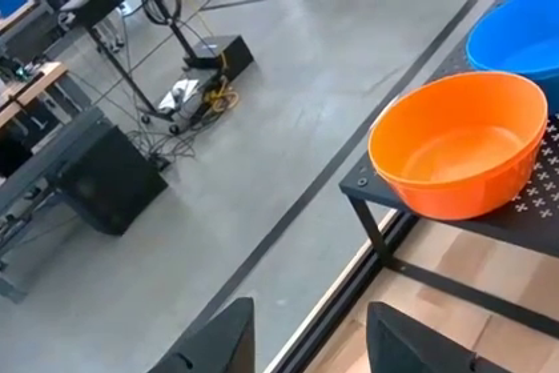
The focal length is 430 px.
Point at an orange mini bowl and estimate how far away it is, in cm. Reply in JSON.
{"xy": [455, 137], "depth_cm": 35.0}
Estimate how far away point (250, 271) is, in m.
1.850
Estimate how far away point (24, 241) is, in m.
3.069
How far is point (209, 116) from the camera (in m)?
3.021
